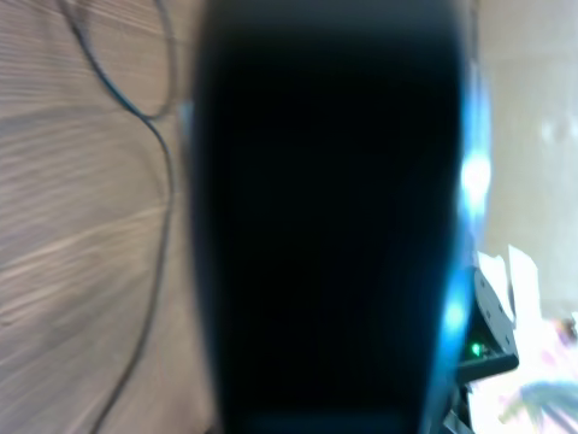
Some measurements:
Distance of the spot at (5, 146) from the lens? Measure in centimetres.
=> I'd say 32.2 cm.
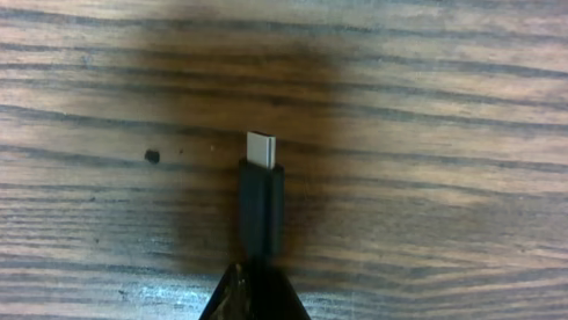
Distance of the spot at (133, 133) from the lens? Measure in centimetres.
=> I'd say 8.7 cm.
